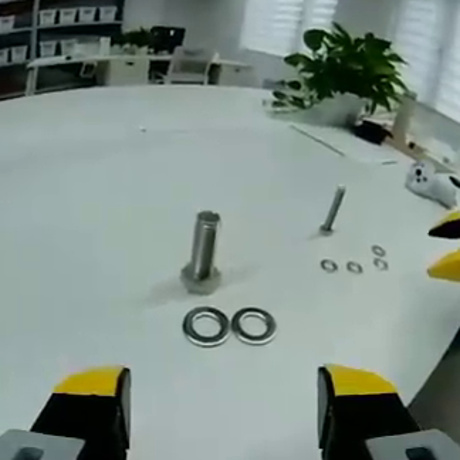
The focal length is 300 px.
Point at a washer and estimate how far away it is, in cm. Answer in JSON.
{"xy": [206, 311], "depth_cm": 23.4}
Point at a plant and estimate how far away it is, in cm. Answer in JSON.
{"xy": [341, 63], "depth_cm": 78.8}
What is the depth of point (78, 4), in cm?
345.9
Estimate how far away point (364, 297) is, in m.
0.272
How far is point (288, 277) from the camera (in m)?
0.282
